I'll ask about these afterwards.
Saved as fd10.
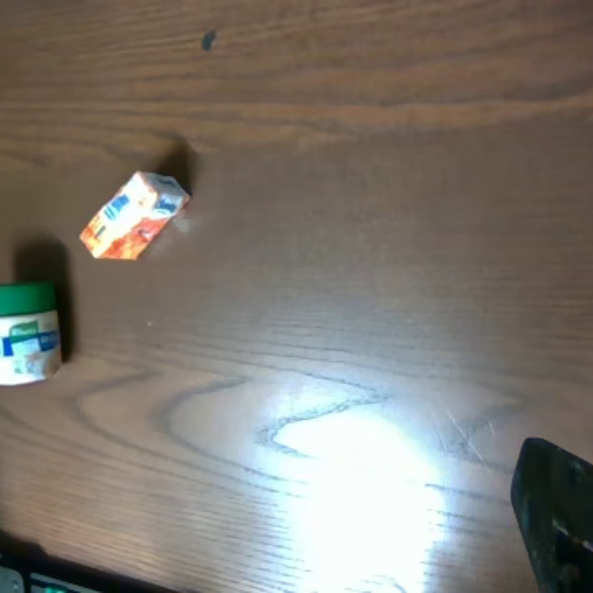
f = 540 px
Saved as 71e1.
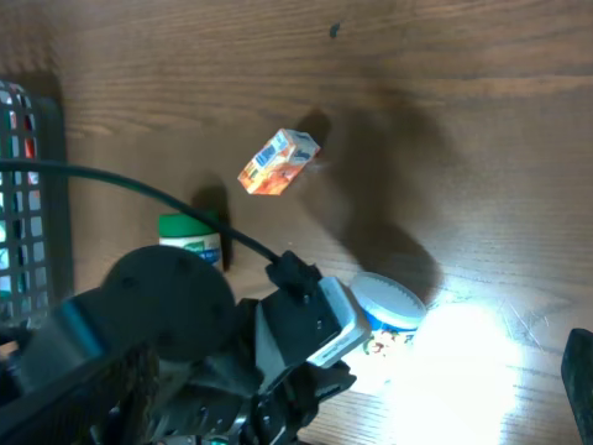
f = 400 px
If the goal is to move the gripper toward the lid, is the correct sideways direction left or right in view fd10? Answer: Left.
